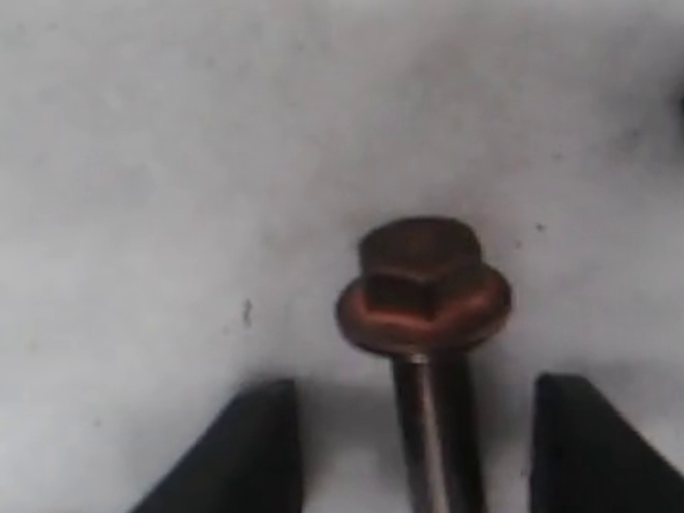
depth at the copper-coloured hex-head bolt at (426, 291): 11 cm
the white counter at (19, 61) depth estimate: 11 cm
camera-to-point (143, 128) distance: 11 cm
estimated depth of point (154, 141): 12 cm
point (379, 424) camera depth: 13 cm
